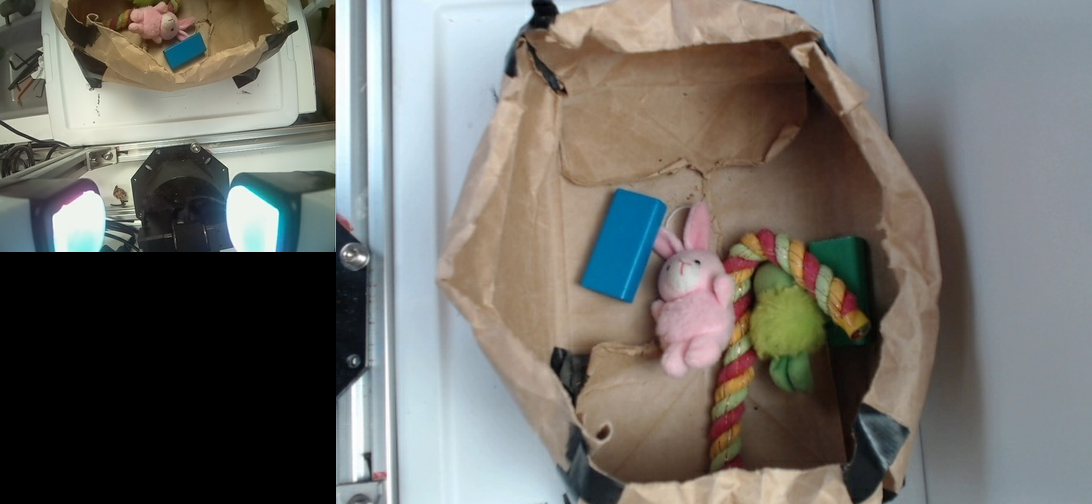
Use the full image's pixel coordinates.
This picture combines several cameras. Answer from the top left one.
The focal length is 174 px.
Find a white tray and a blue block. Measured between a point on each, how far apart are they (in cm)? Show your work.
White tray: pixel (173, 113), depth ~ 29.9 cm
Blue block: pixel (184, 51), depth ~ 27.1 cm
Offset across the image ~ 9.7 cm
Depth offset = 29.9 - 27.1 = 2.8 cm
Distance = sqrt(offset across the image**2 + depth offset**2) = sqrt(9.7**2 + 2.8**2) = 10.1 cm
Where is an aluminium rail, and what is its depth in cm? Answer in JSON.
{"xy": [221, 142], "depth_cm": 29.6}
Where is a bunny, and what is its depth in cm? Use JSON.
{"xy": [158, 23], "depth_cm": 24.7}
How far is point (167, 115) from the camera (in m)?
0.30
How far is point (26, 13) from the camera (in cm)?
34.2
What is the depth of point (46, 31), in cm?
30.0
